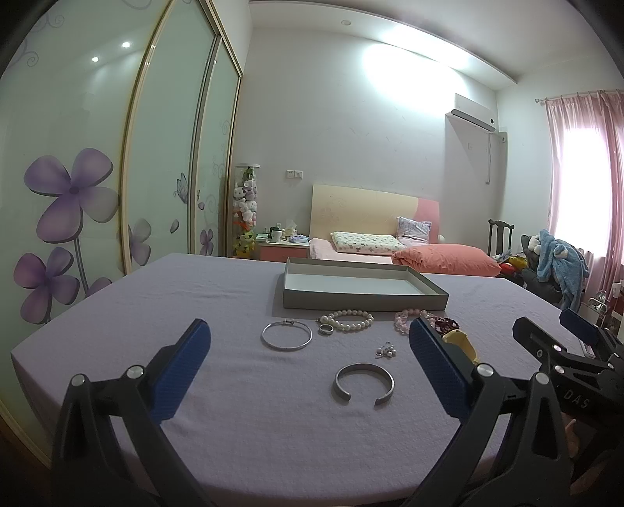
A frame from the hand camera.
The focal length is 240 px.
camera range to the point at x=275, y=84 - 2.12 m.
the point at x=250, y=160 camera depth - 2.30 m.
closer to camera (the point at x=284, y=251 vs the point at x=175, y=293) - The point at x=175, y=293.
